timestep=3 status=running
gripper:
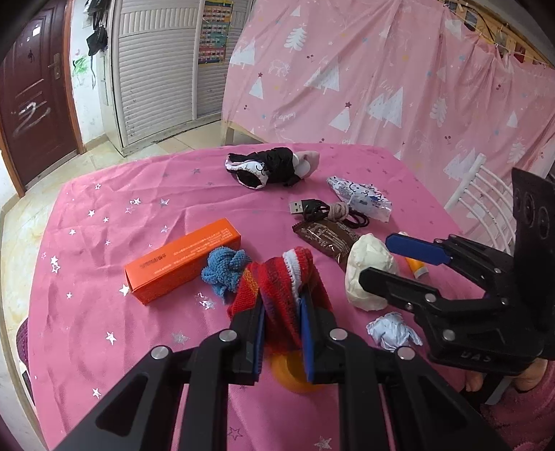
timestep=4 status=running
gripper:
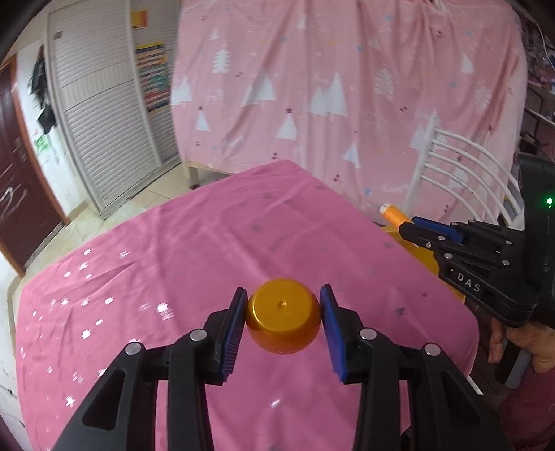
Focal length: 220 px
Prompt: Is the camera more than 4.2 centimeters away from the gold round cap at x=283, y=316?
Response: yes

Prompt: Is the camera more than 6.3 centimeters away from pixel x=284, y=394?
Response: yes

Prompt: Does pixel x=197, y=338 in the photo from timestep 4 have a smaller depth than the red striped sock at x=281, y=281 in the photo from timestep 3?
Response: yes

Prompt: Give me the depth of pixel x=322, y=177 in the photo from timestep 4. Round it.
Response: 109 centimeters

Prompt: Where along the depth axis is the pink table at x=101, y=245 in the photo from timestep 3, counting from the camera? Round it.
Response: 16 centimeters

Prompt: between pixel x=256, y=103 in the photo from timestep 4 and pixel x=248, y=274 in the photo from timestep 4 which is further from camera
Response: pixel x=256, y=103 in the photo from timestep 4

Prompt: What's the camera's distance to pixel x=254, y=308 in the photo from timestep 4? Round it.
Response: 10 centimeters

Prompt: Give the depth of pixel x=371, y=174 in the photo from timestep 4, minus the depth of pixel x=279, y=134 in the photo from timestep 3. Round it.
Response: -35 centimeters

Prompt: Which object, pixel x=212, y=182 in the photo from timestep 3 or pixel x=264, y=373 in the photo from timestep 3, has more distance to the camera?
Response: pixel x=212, y=182 in the photo from timestep 3

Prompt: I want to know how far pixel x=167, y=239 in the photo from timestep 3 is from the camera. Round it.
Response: 18 centimeters

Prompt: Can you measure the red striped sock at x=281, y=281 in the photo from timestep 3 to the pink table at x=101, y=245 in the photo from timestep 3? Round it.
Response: 18 centimeters

